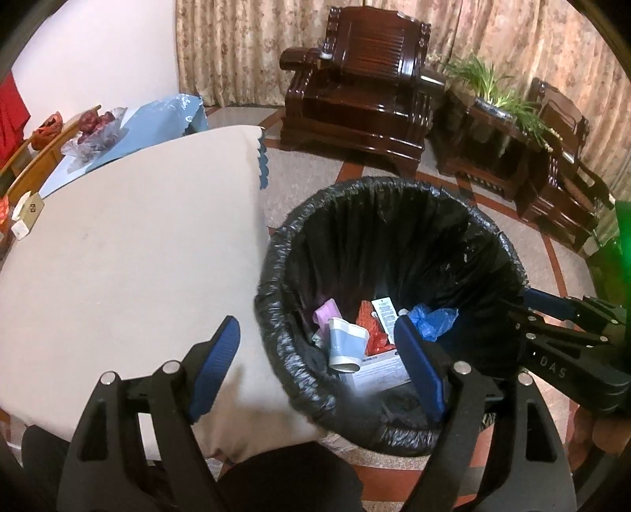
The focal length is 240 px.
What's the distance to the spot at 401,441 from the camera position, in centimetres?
14.2 cm

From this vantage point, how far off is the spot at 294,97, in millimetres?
1063 mm

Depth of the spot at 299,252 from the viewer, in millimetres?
259 mm

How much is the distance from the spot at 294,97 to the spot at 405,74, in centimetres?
81.7 cm

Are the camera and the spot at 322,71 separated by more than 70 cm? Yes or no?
Yes

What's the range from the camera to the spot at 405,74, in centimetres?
120.0 cm

